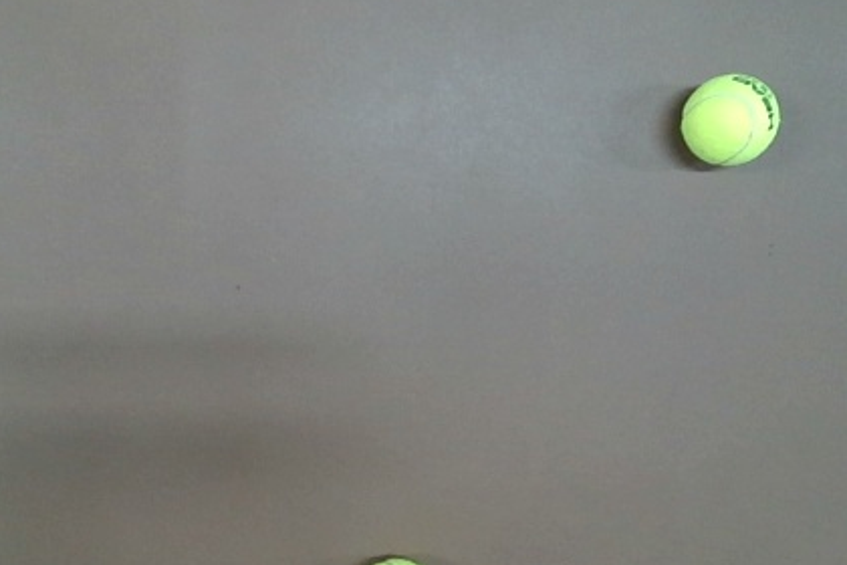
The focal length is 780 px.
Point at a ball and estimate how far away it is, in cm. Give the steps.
Position in the image: (733, 109)
Edges: (731, 75), (731, 164)
Span in pixels = 164 − 75 = 89 px
Actual span ≈ 6.4 cm
Distance = focal length × actual span / span in pixels = 780 × 6.4 / 89 = 56.1 cm
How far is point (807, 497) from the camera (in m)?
0.661
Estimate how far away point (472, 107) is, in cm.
61.2
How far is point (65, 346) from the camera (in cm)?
62.9
